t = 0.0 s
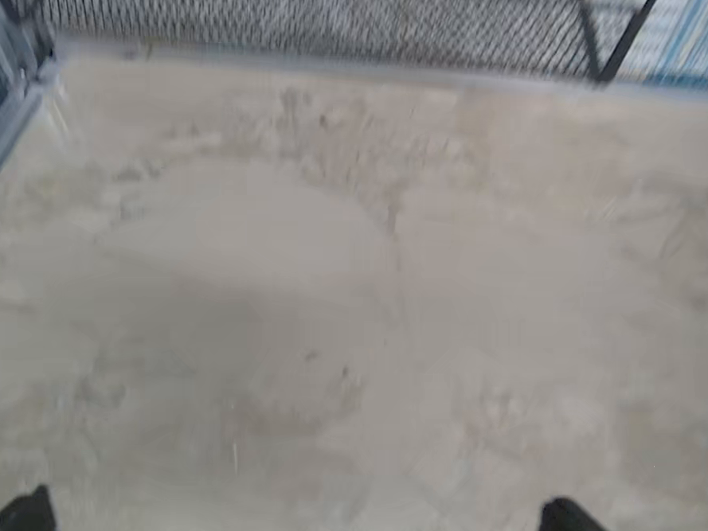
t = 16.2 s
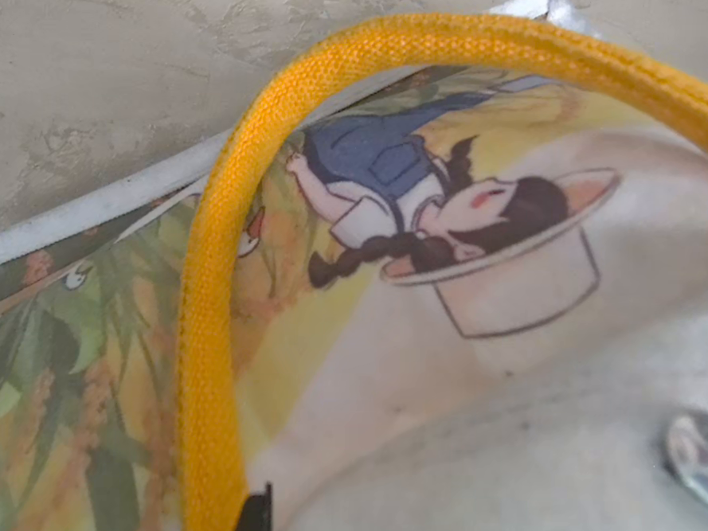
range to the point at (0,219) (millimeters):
279
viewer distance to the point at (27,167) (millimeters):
291
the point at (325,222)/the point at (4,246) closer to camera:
point at (325,222)
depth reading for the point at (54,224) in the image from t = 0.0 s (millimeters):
298
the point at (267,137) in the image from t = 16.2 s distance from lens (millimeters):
176
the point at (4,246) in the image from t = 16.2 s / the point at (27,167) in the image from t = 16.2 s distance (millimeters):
52
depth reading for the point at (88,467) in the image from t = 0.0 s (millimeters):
230
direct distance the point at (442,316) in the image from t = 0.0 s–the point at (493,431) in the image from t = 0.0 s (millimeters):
57
